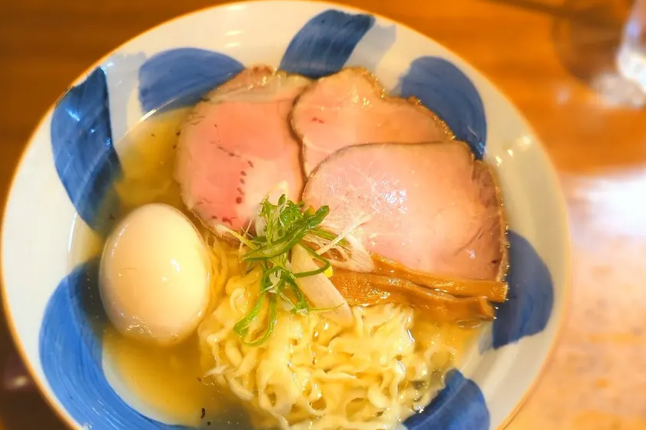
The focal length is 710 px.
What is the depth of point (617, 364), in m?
0.29
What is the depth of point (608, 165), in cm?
32.9
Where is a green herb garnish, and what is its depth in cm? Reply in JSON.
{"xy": [277, 259], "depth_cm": 27.6}
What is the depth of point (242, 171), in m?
0.30
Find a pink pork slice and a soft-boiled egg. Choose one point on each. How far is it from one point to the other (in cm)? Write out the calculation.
Pink pork slice: at (416, 206), depth ≈ 29.6 cm
Soft-boiled egg: at (155, 275), depth ≈ 26.9 cm
Difference across the image ≈ 10.7 cm
Depth difference = 29.6 − 26.9 = 2.7 cm
Total distance = √(difference across the image² + depth difference²) = √(10.7² + 2.7²) = 11.0 cm
